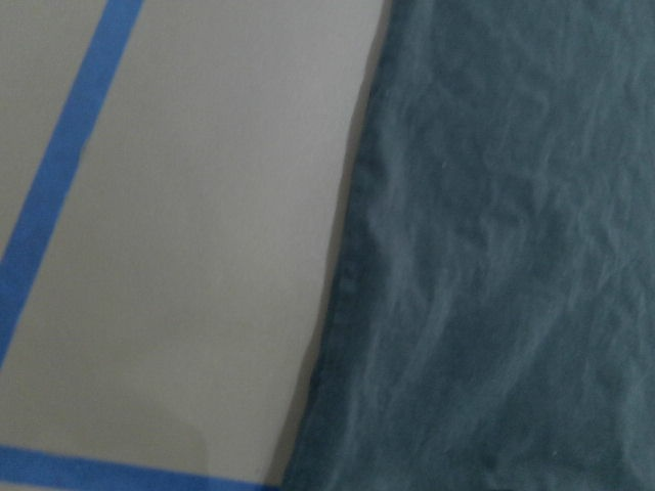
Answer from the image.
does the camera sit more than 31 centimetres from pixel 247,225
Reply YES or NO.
NO
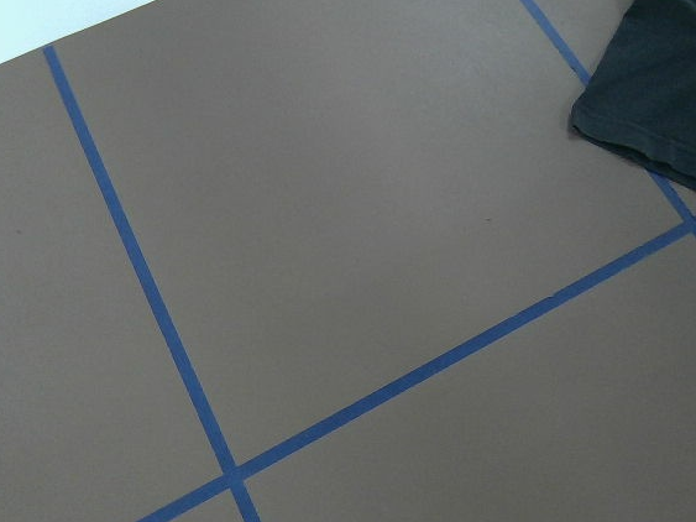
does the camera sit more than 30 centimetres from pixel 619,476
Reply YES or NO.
YES
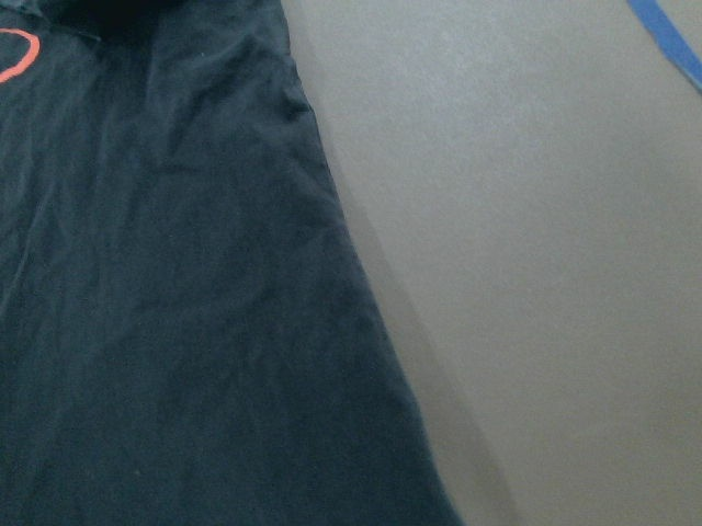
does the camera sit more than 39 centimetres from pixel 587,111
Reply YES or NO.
NO
